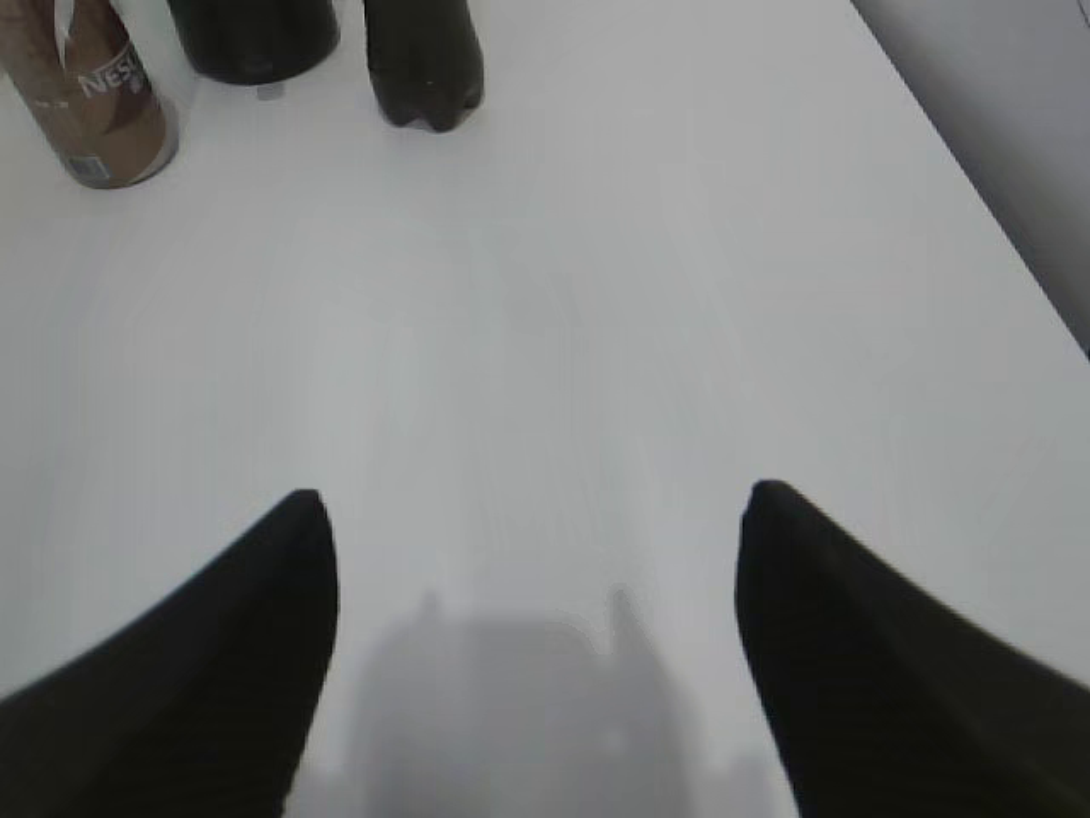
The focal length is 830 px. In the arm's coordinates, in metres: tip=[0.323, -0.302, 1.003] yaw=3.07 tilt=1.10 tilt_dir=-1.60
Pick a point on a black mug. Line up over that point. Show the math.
Black mug: pixel (235, 41)
Spot straight below the gripper: (584, 803)
Offset right in the image: about -0.162 m
Offset up in the image: about 0.360 m
Image right, in the arm's axes = (cos(yaw), sin(yaw)) = (cos(3.07), sin(3.07)) = (-0.997, 0.072)
Image up, in the arm's axes = (-sin(yaw), cos(yaw)) = (-0.072, -0.997)
Move = offset right * image right + offset up * image up = -0.162 * (-0.997, 0.072) + 0.360 * (-0.072, -0.997) = (0.136, -0.371) m
Target = tip + move = (0.323, -0.302) + (0.136, -0.371) = (0.459, -0.673) m
Length of the move = sqrt(0.136^2 + (-0.371)^2) = 0.395 m
Lined up before the move (within 0.02 m)? 0.395 >= 0.02, so no
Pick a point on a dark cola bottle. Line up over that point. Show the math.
Dark cola bottle: pixel (426, 60)
Spot straight below the gripper: (584, 803)
Offset right in the image: about -0.058 m
Offset up in the image: about 0.318 m
Image right, in the arm's axes = (cos(yaw), sin(yaw)) = (cos(3.07), sin(3.07)) = (-0.997, 0.072)
Image up, in the arm's axes = (-sin(yaw), cos(yaw)) = (-0.072, -0.997)
Move = offset right * image right + offset up * image up = -0.058 * (-0.997, 0.072) + 0.318 * (-0.072, -0.997) = (0.035, -0.321) m
Target = tip + move = (0.323, -0.302) + (0.035, -0.321) = (0.358, -0.623) m
Length of the move = sqrt(0.035^2 + (-0.321)^2) = 0.323 m
Lined up before the move (within 0.02 m)? 0.323 >= 0.02, so no
